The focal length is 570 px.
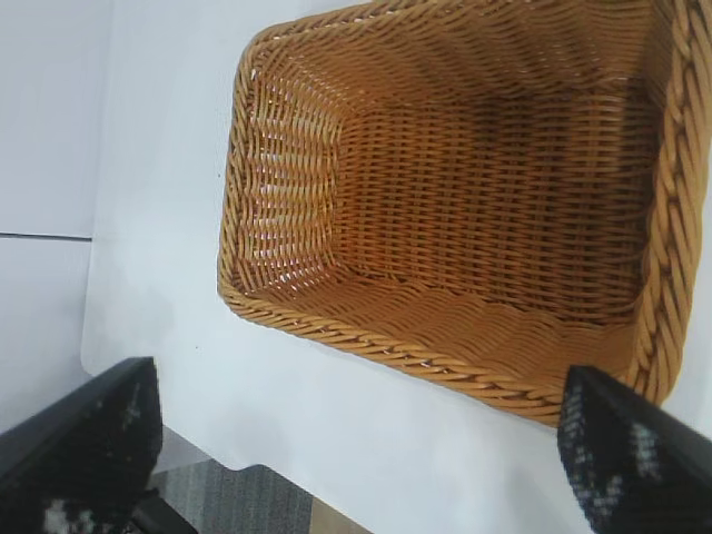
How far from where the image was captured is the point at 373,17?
0.995 feet

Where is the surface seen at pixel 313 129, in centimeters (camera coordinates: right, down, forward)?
(-3.0, -9.0, 41.0)

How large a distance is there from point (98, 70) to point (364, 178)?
1.550ft

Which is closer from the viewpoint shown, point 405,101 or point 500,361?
point 500,361

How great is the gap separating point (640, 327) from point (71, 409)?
165mm

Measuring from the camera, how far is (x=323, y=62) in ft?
1.211

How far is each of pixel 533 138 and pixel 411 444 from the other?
0.731 feet

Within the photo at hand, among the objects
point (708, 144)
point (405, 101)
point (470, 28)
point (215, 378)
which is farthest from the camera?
point (215, 378)

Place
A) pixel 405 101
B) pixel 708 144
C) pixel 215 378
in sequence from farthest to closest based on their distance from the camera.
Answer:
pixel 215 378 > pixel 405 101 > pixel 708 144

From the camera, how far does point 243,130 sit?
1.247 ft

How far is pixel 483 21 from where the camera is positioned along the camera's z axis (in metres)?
0.269

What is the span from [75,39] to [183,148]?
0.216 m

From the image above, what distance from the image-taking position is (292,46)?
0.357 meters

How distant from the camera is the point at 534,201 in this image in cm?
31.7

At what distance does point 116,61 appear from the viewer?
0.711m

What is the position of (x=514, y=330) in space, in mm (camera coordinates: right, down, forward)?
(81, 38, 287)

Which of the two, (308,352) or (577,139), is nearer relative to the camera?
(577,139)

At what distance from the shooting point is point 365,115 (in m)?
0.406

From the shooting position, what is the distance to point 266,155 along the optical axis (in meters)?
0.390

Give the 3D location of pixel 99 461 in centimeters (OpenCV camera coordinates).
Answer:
(-4.3, 3.5, 9.7)

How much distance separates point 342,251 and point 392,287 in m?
0.056

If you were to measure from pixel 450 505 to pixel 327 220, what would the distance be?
0.699 feet
